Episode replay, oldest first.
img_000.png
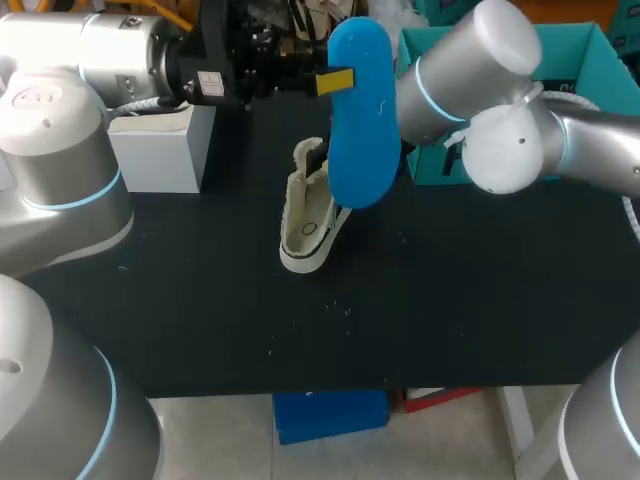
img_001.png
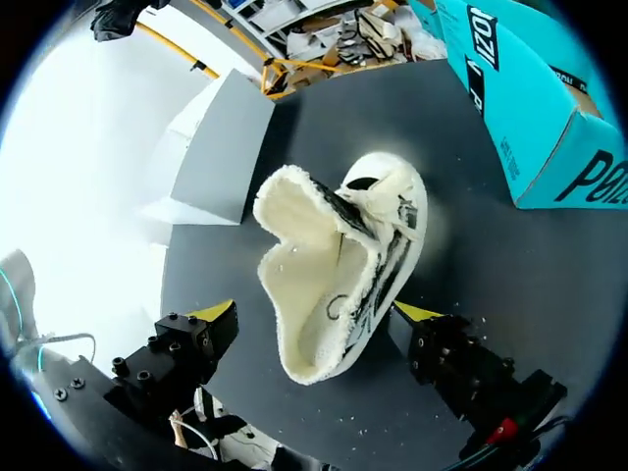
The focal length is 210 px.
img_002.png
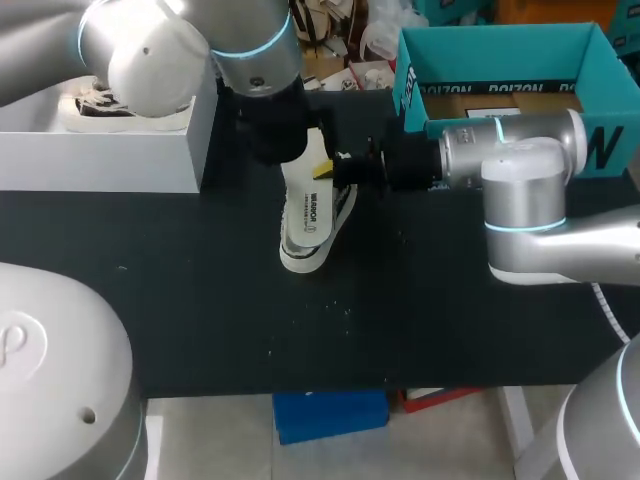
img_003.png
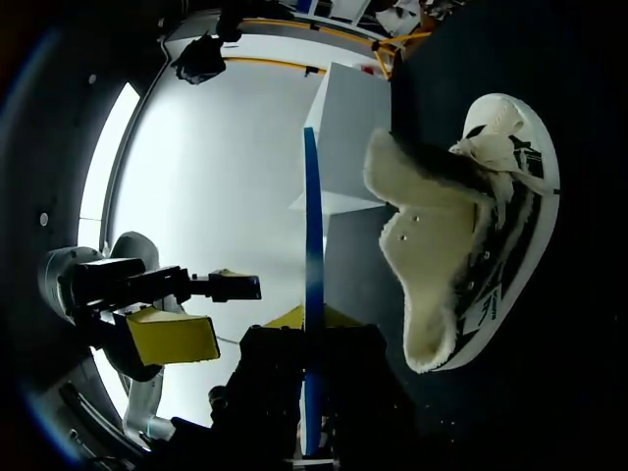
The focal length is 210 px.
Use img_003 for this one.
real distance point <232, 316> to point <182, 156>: 1341 millimeters
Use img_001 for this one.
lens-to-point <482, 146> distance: 177 millimeters
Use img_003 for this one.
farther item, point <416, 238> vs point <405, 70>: point <405, 70>
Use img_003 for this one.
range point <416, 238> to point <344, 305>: 362 millimeters
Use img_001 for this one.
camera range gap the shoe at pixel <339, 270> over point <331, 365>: 57 millimeters
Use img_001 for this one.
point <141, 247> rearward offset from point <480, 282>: 837 millimeters
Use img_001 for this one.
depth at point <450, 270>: 176 millimeters
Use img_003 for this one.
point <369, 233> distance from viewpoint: 403 millimeters
